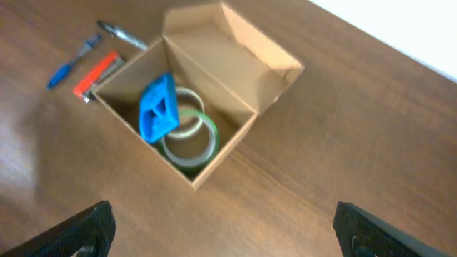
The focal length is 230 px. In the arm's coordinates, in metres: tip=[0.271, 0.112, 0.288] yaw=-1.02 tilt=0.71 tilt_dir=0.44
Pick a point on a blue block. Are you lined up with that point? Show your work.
Blue block: pixel (159, 120)
Going straight down, the gripper lands at: (208, 198)
Gap right in the image ≈ -0.075 m
Gap up in the image ≈ 0.108 m
Image right, in the arm's axes = (cos(yaw), sin(yaw)) = (cos(-1.02), sin(-1.02)) = (0.523, -0.852)
Image up, in the arm's axes = (-sin(yaw), cos(yaw)) = (0.852, 0.523)
Move = gap right × image right + gap up × image up = -0.075 × (0.523, -0.852) + 0.108 × (0.852, 0.523) = (0.053, 0.120) m
Target = tip + move = (0.271, 0.112) + (0.053, 0.120) = (0.324, 0.232) m
Length of the move = √(0.053² + 0.120²) = 0.131 m
Lined up (within 0.02 m)? 0.131 ≥ 0.02, so no
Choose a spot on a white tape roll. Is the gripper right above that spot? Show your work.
White tape roll: pixel (183, 91)
Going straight down, the gripper lands at: (208, 198)
Gap right in the image ≈ -0.052 m
Gap up in the image ≈ 0.185 m
Image right, in the arm's axes = (cos(yaw), sin(yaw)) = (cos(-1.02), sin(-1.02)) = (0.523, -0.852)
Image up, in the arm's axes = (-sin(yaw), cos(yaw)) = (0.852, 0.523)
Move = gap right × image right + gap up × image up = -0.052 × (0.523, -0.852) + 0.185 × (0.852, 0.523) = (0.130, 0.141) m
Target = tip + move = (0.271, 0.112) + (0.130, 0.141) = (0.401, 0.253) m
Length of the move = √(0.130² + 0.141²) = 0.192 m
Lined up (within 0.02 m)? 0.192 ≥ 0.02, so no
